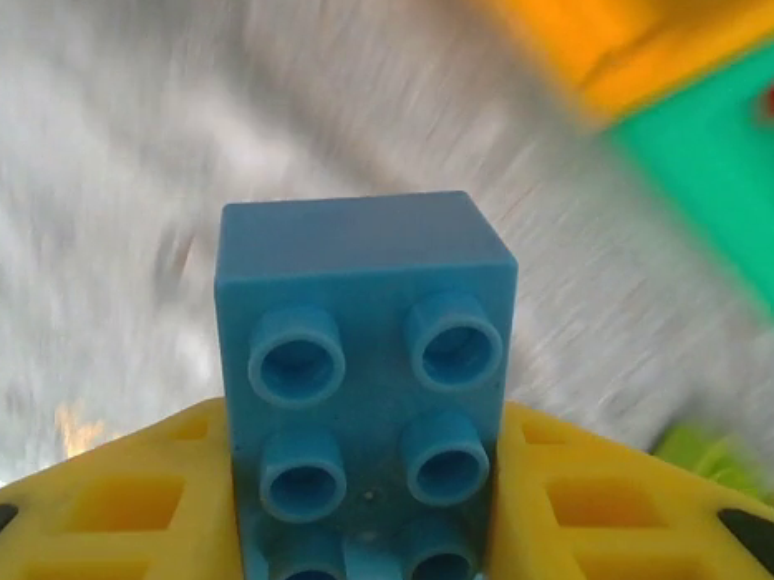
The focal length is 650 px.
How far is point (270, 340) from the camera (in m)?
0.063
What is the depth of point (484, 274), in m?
0.068
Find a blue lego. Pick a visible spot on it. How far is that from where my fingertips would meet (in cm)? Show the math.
Where the fingertips would meet: at (363, 442), depth ≈ 9.3 cm
Blue lego: at (367, 305), depth ≈ 6.7 cm
Ahead = object depth - fingertip depth = 6.7 - 9.3 = -2.6 cm
Right of the fingertips ≈ 0.0 cm
Down from the fingertips ≈ -2.4 cm
Distance = √(ahead² + right² + down²) = √((-2.6)² + 0.0² + (-2.4)²) = 3.5 cm
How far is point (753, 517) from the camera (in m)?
0.060
